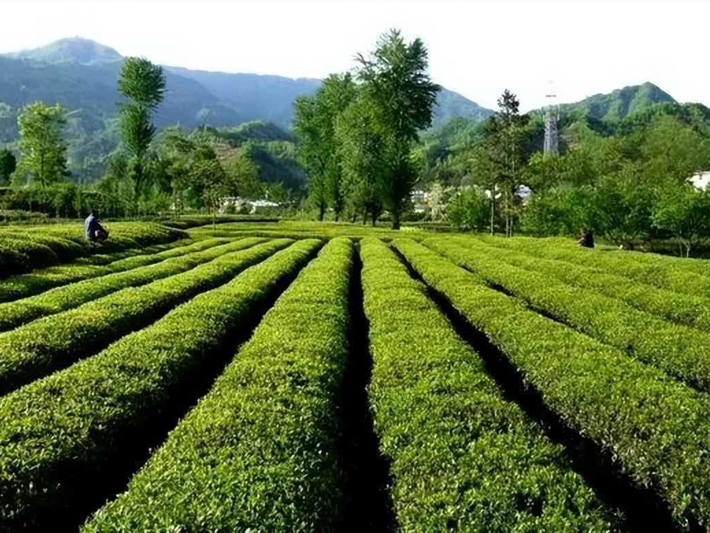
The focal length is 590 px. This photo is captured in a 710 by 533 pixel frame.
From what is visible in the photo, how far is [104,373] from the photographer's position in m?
9.77

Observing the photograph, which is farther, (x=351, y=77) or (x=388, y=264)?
(x=351, y=77)

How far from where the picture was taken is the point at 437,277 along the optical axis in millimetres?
23679

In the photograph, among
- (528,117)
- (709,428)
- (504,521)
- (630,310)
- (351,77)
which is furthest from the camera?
(351,77)

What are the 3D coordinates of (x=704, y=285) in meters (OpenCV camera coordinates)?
(12.26, 0.66, 21.07)

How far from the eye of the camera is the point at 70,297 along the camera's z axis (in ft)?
55.0

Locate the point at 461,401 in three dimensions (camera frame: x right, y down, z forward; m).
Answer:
(1.58, 1.99, 8.80)

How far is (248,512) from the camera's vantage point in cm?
567

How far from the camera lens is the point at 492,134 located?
6352cm

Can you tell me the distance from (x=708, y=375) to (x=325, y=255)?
21823 mm

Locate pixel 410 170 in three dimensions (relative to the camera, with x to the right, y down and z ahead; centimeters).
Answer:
(670, -1164, 7205)

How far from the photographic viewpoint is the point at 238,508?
18.8 feet

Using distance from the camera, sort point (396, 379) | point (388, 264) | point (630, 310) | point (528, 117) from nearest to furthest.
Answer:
point (396, 379) < point (630, 310) < point (388, 264) < point (528, 117)

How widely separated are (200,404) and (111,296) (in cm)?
905

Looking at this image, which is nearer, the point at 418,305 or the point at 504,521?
the point at 504,521

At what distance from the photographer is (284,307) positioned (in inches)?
629

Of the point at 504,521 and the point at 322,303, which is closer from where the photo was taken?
the point at 504,521

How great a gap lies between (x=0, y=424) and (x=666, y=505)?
330 inches

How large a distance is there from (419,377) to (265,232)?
145ft

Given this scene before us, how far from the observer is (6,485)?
631cm

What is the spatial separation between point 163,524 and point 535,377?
7.54m

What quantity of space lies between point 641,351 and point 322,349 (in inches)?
270

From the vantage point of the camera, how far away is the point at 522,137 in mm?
62783
